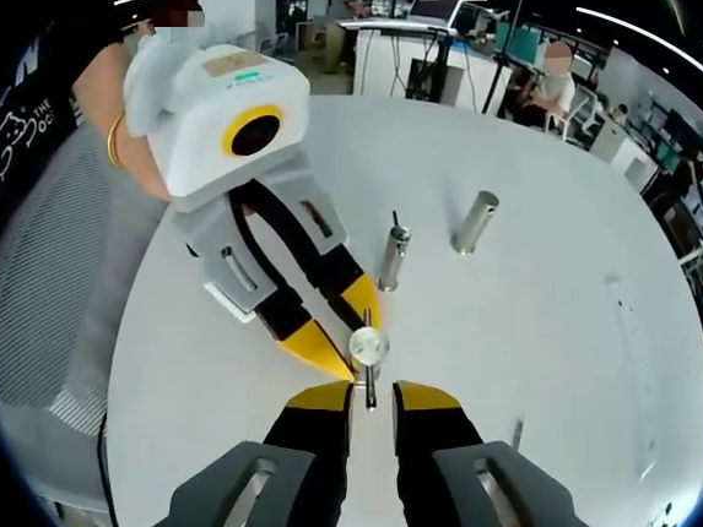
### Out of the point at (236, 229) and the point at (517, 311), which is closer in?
the point at (236, 229)

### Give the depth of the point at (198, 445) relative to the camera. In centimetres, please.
13.0 cm

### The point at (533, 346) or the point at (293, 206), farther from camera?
the point at (533, 346)

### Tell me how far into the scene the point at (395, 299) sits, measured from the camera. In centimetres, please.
20.6 cm

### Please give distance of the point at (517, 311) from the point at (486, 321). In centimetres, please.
3.8 cm

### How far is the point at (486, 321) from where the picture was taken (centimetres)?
19.6 cm

